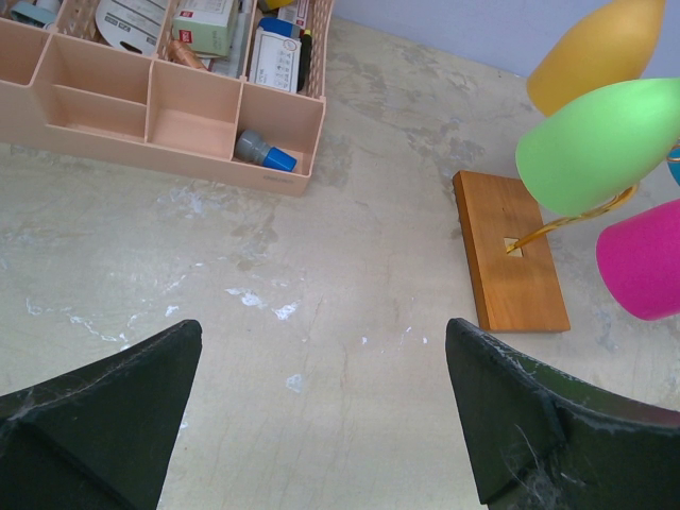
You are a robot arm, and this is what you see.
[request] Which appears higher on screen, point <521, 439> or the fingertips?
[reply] The fingertips.
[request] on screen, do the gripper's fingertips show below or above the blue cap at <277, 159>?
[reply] Below.
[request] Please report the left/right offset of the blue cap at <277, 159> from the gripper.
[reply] Left by 6.3 cm.
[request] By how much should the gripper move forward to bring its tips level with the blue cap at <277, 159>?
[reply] 29.9 cm.
